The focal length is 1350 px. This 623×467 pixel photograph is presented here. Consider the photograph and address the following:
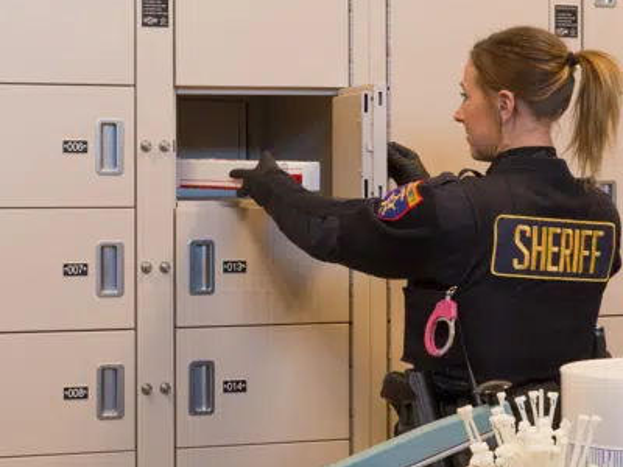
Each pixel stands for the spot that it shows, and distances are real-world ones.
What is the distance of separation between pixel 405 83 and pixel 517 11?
311 millimetres

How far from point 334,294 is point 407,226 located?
0.76 meters

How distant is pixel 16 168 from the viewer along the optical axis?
2.72 meters

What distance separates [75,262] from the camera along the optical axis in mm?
2769

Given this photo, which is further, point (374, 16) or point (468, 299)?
point (374, 16)

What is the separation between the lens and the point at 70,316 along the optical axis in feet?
9.09

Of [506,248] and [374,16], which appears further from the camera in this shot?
[374,16]

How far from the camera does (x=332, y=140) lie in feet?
9.65

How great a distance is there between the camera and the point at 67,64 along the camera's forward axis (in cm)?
274

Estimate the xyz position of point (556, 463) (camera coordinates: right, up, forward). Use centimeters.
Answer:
(19, -18, 107)

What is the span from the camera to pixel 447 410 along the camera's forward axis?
7.72 ft

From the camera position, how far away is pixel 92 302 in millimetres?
2781

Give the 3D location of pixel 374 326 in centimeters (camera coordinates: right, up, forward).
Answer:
(14, -20, 296)

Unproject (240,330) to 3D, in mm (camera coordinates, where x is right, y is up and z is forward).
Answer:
(-150, -206, 2873)

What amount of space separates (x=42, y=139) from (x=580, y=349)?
1.15 m

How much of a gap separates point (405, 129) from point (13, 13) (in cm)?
88

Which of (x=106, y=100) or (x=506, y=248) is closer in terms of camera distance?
(x=506, y=248)

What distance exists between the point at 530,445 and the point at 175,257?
5.93 ft

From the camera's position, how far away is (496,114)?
2.35m

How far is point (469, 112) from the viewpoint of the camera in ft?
7.83

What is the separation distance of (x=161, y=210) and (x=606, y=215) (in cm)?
94
